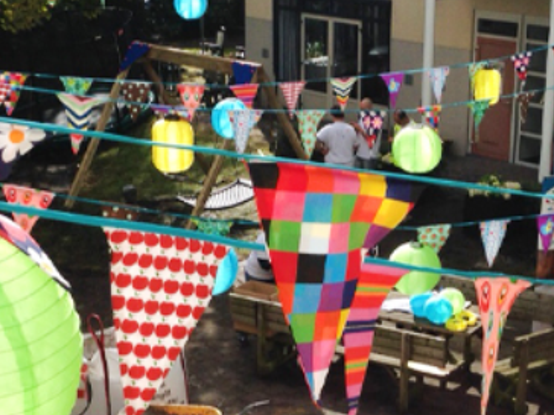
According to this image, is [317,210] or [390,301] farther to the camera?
[390,301]

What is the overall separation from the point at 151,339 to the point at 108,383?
435 cm

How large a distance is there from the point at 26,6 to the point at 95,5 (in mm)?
1696

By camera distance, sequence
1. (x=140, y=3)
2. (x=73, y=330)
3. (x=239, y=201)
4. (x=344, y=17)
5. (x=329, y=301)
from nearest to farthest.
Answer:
(x=73, y=330), (x=329, y=301), (x=239, y=201), (x=344, y=17), (x=140, y=3)

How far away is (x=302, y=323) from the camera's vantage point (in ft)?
13.7

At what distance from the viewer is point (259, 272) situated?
10.9 meters

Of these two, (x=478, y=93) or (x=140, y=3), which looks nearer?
(x=478, y=93)

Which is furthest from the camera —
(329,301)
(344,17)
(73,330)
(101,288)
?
(344,17)

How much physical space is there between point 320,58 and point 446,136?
3.57 metres

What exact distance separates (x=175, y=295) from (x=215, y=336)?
716 cm

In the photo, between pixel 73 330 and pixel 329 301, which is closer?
pixel 73 330

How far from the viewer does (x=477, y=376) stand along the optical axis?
10383 millimetres

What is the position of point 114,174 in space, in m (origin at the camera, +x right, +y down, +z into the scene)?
(-2.89, -0.60, 17.51)

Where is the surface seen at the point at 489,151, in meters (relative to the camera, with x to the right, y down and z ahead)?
(3.76, -1.00, 17.50)

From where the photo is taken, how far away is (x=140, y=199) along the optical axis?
15749 millimetres

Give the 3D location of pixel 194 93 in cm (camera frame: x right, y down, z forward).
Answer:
(-93, -128, 1099)

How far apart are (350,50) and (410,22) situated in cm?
183

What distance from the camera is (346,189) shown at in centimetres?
398

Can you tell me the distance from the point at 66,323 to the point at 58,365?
6.6 inches

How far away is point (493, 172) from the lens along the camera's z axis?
16.7 m

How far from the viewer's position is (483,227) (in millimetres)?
6951

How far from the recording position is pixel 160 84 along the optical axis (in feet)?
41.7

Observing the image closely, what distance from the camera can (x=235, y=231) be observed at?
14904 mm
